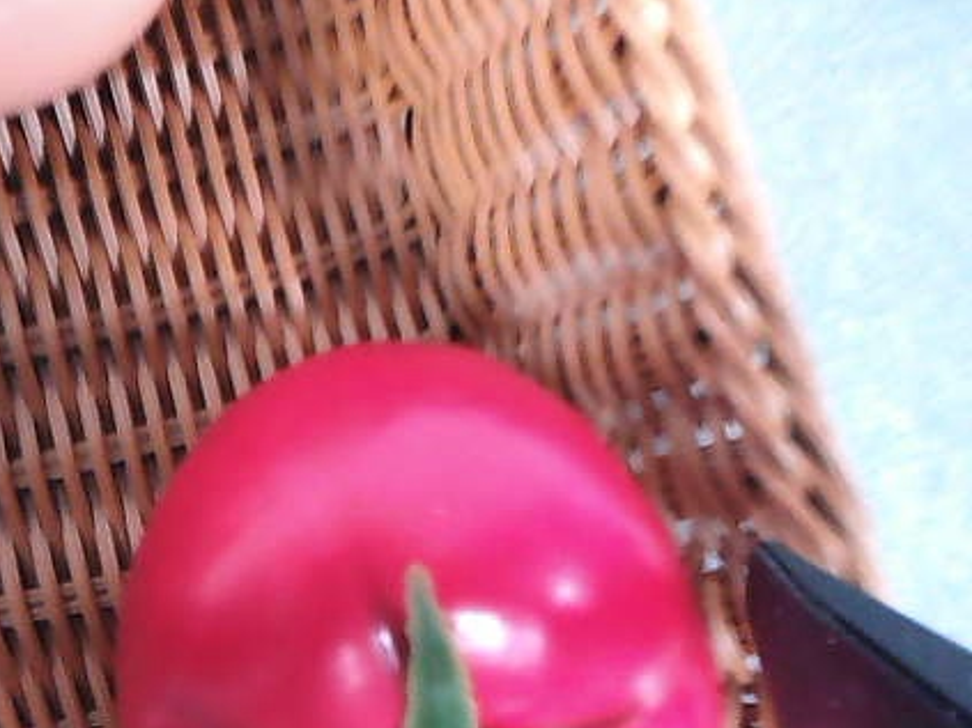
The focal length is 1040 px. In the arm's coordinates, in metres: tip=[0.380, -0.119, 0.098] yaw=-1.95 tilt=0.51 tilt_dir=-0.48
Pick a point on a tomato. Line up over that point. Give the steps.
Tomato: pixel (407, 614)
Spot straight below the gripper: (374, 577)
Gap right in the image ≈ 0.002 m
Gap up in the image ≈ -0.003 m
Image right, in the arm's axes = (cos(yaw), sin(yaw)) = (cos(-1.95), sin(-1.95)) = (-0.370, -0.929)
Image up, in the arm's axes = (-sin(yaw), cos(yaw)) = (0.929, -0.370)
Move = gap right · image right + gap up · image up = 0.002 · (-0.370, -0.929) + (-0.003) · (0.929, -0.370) = (-0.004, -0.001) m
New position = tip + move = (0.380, -0.119) + (-0.004, -0.001) = (0.376, -0.120) m
Distance to move = √((-0.004)² + (-0.001)²) = 0.004 m
Lined up before the move (within 0.02 m)? 0.004 < 0.02, so yes
